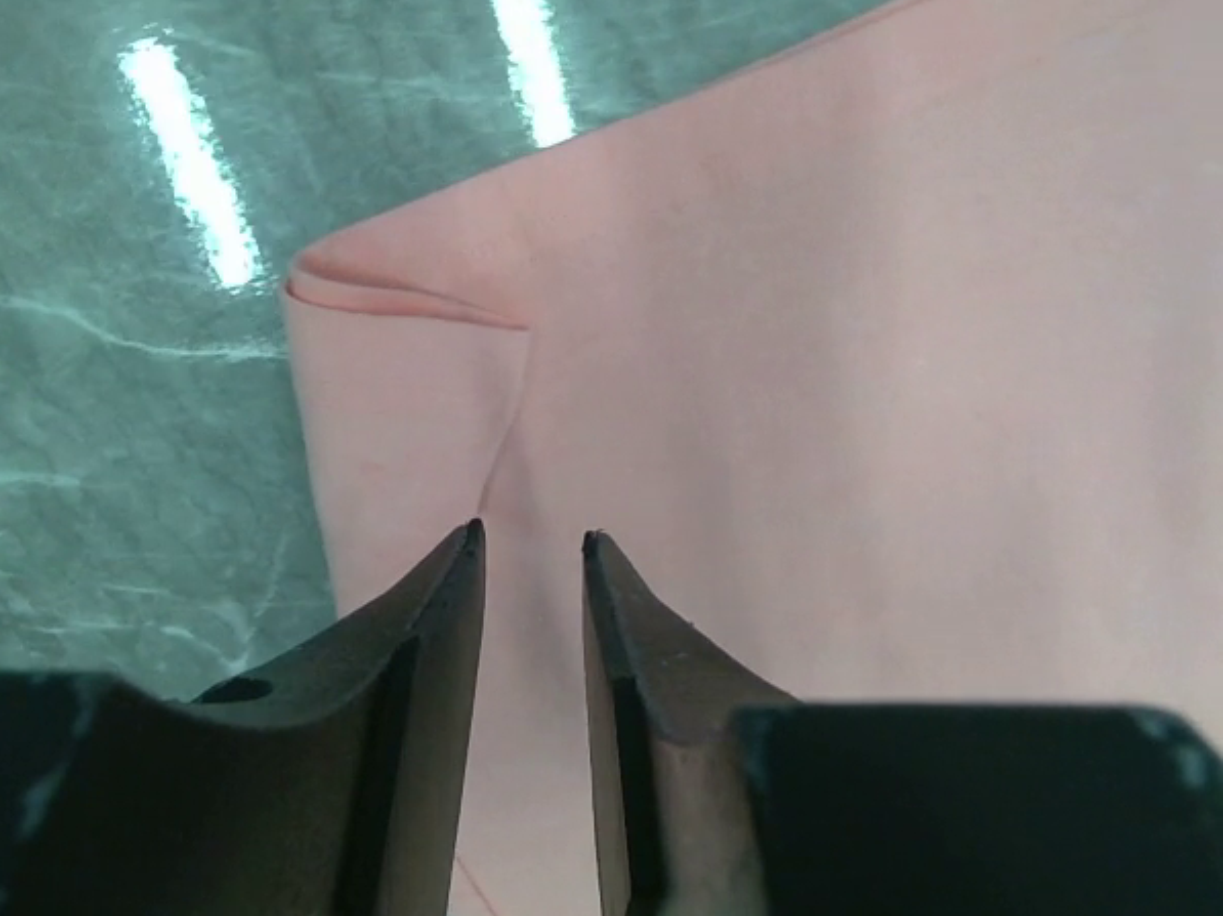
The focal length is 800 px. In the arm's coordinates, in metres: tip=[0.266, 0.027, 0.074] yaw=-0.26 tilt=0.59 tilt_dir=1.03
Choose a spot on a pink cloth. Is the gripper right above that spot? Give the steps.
Pink cloth: at (851, 328)
Going straight down, the gripper lands at: (498, 440)
Error right in the image ≈ 0.095 m
Error up in the image ≈ 0.028 m
Image right, in the arm's axes = (cos(yaw), sin(yaw)) = (cos(-0.26), sin(-0.26)) = (0.966, -0.257)
Image up, in the arm's axes = (-sin(yaw), cos(yaw)) = (0.257, 0.966)
Move = error right · image right + error up · image up = 0.095 · (0.966, -0.257) + 0.028 · (0.257, 0.966) = (0.099, 0.003) m
Target = tip + move = (0.266, 0.027) + (0.099, 0.003) = (0.365, 0.030) m
Distance to move = √(0.099² + 0.003²) = 0.099 m
Lined up (within 0.02 m)? 0.099 ≥ 0.02, so no
